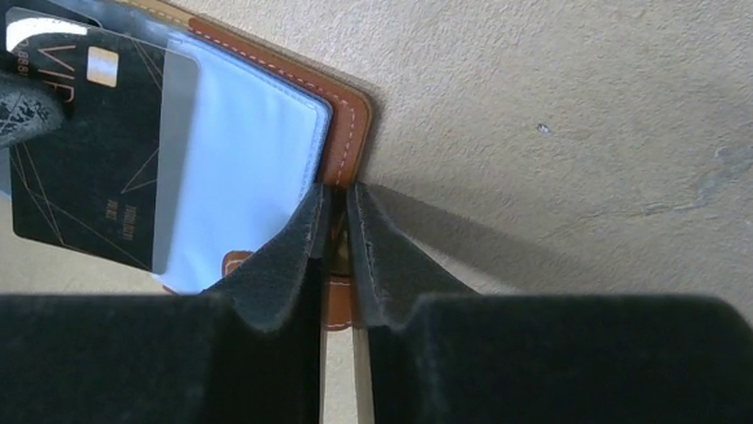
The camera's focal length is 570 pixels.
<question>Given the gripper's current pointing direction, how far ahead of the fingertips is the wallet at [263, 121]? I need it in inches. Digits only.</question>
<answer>0.6</answer>
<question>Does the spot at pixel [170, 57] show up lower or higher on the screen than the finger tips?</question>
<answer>higher</answer>
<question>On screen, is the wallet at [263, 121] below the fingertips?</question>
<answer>no</answer>
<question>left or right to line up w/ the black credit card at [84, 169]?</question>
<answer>left</answer>
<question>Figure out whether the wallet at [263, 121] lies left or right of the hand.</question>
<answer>left</answer>
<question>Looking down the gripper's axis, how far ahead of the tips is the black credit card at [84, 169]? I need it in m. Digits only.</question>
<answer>0.022</answer>
